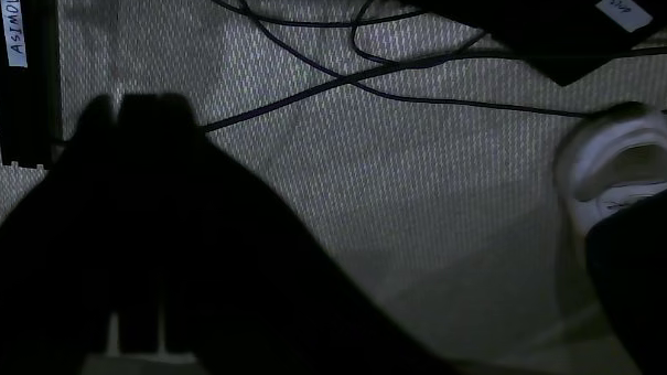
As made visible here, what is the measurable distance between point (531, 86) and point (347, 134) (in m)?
0.222

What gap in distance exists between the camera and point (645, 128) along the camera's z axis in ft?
2.713

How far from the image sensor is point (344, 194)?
0.871 metres

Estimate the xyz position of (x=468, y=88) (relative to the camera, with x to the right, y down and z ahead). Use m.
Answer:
(0.157, -0.121, 0.792)

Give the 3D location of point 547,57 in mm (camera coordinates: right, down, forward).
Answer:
(227, -143, 734)

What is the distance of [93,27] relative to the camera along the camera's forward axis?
674 millimetres

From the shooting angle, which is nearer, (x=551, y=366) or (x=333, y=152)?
(x=333, y=152)

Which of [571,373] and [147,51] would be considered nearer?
[147,51]

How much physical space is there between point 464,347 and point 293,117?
555 millimetres

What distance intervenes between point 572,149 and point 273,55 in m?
0.400

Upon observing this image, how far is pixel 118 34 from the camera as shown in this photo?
68.6 cm

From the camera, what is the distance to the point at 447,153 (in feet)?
2.778

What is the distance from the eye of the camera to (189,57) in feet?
2.354

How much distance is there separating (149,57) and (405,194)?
39.8 centimetres

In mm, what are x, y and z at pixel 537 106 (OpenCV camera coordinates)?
(241, -101, 820)

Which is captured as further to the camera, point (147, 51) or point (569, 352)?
point (569, 352)

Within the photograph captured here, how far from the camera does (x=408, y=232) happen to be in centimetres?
92.8

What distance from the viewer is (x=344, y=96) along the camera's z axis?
0.775 metres

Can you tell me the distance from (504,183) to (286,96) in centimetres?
32.6

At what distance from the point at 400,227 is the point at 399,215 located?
0.078 ft

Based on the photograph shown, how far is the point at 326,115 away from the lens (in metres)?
0.788
